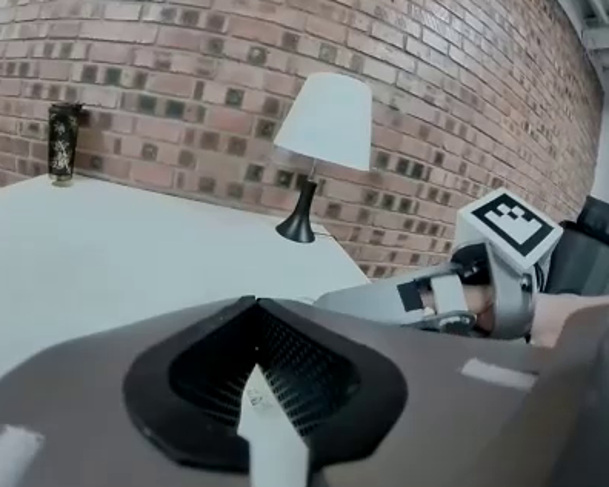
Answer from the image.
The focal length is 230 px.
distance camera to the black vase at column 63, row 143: 33.9 centimeters
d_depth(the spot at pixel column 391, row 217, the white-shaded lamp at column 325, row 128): 38.3 centimeters
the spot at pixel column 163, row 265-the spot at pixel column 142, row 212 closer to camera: The spot at pixel column 163, row 265
